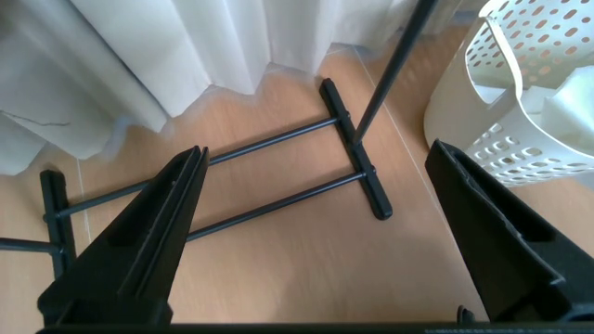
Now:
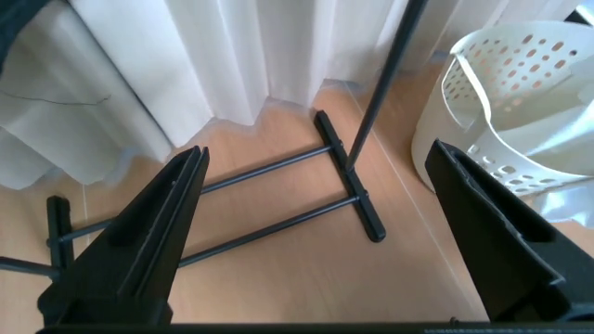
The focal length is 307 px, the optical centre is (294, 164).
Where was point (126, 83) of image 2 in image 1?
[111, 50]
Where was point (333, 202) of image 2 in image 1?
[339, 178]
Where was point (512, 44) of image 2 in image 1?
[549, 4]
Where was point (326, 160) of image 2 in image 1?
[332, 133]
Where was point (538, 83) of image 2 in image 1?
[573, 48]
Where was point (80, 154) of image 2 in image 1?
[70, 127]
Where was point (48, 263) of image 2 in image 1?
[46, 239]
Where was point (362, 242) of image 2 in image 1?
[367, 220]
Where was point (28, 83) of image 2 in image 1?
out of view
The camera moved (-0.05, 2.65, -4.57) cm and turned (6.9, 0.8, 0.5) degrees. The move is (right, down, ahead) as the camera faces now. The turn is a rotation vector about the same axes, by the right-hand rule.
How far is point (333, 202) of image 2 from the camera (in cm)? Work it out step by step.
Same point in image 1: (339, 178)
Lens distortion: small
Without the rotation = (339, 178) rotated by (-6.9, -0.8, -0.5) degrees = (335, 215)
Disparity in y = 215 - 202 = 13 px
Pixels from centre = 215 - 164 = 51 px
Depth = (focal length · move down - pixels from centre · move ahead) / disparity = (307 · 2.65 - 51 · (-4.57)) / 13 = (813.55 - (-233.07)) / 13 = 1046.62 / 13 = 80.5 cm
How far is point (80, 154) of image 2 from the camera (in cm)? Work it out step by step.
Same point in image 1: (70, 127)
Lens distortion: small
Without the rotation = (70, 127) rotated by (-6.9, -0.8, -0.5) degrees = (65, 166)
Disparity in x = 65 - 80 = -15 px
Pixels from centre = 65 - 294 = -229 px
Depth = (focal length · move right - pixels from centre · move ahead) / disparity = (307 · (-0.05) - (-229) · (-4.57)) / (-15) = (-15.35 - 1046.53) / (-15) = -1061.88 / (-15) = 70.8 cm
